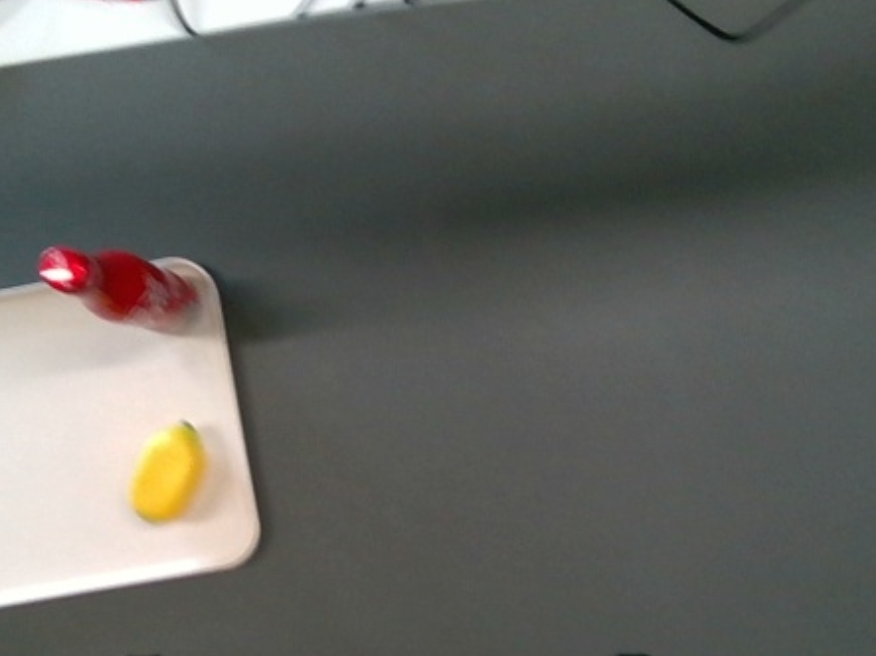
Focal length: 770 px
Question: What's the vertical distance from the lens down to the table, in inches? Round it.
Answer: ~26 inches

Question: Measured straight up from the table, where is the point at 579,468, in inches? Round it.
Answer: ~0 inches

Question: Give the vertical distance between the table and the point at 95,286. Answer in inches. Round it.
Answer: ~7 inches

